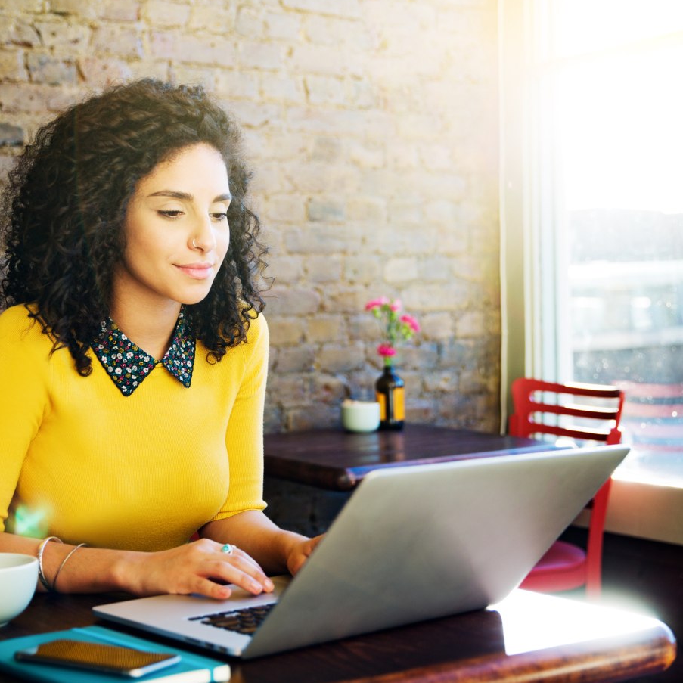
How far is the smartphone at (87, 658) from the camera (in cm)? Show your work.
Edge pixels: (23, 649), (162, 669)
Real size across the view ≈ 12.9 cm
Apparent size = sqrt((162 - 23)^2 + (669 - 649)^2) = 140 px
Focal length ≈ 1020 px
Depth = focal length * real size / apparent size = 1020 * 12.9 / 140 = 94.0 cm
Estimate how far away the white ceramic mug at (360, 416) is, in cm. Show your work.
Edge pixels: (341, 416), (380, 416)
Real size across the view ≈ 12.5 cm
Apparent size = 380 - 341 = 39 px
Depth = focal length * real size / apparent size = 1020 * 12.5 / 39 = 326.9 cm
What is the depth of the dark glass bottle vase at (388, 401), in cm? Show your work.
Edge pixels: (390, 365), (390, 429)
Real size across the view ≈ 20.9 cm
Apparent size = 429 - 365 = 64 px
Depth = focal length * real size / apparent size = 1020 * 20.9 / 64 = 333.1 cm
